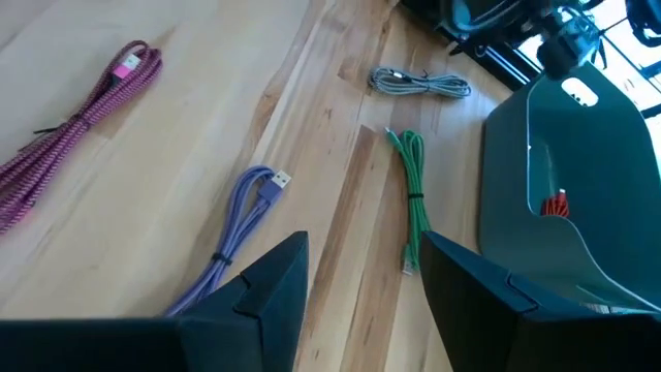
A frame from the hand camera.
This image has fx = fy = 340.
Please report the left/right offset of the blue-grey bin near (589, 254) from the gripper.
19.8 cm right.
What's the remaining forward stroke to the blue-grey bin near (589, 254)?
Roughly 14.2 cm.
